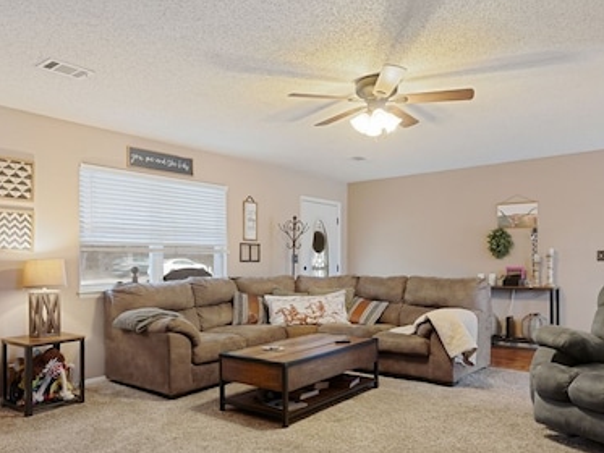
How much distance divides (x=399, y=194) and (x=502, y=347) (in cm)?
257

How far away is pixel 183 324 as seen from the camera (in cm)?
406

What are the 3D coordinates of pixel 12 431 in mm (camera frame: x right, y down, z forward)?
(-1892, 1340, 3231)

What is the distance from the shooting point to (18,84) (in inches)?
143

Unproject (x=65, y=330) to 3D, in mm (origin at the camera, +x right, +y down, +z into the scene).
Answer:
(-2072, 921, 4415)

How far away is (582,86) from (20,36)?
365 cm

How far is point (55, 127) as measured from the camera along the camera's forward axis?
176 inches

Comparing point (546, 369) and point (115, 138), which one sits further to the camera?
point (115, 138)

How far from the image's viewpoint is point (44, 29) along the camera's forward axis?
2.82m

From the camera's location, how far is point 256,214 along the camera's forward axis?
642 cm

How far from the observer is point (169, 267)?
5.43 m

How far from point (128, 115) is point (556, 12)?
323 cm

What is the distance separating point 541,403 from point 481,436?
415 millimetres

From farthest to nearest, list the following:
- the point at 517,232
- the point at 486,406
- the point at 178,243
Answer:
1. the point at 517,232
2. the point at 178,243
3. the point at 486,406

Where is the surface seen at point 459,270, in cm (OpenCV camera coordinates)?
(212, 62, 693)

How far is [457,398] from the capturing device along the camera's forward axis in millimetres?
3971

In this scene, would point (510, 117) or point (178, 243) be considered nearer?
point (510, 117)

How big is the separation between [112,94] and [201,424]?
2.46 meters

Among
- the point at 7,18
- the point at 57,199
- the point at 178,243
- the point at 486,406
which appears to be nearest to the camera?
the point at 7,18

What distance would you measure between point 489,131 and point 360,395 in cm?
280

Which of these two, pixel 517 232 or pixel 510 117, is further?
pixel 517 232

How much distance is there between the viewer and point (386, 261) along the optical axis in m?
7.65

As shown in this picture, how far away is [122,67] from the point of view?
3.34m
